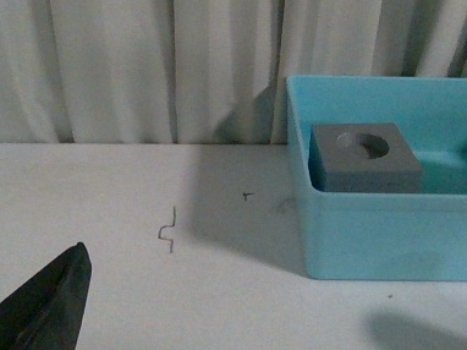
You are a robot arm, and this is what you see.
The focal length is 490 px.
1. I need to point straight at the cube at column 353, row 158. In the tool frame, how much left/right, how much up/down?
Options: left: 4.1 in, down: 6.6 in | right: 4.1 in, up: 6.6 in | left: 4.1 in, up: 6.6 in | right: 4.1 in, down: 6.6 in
right: 4.1 in, down: 6.6 in
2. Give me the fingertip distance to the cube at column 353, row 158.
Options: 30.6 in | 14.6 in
14.6 in
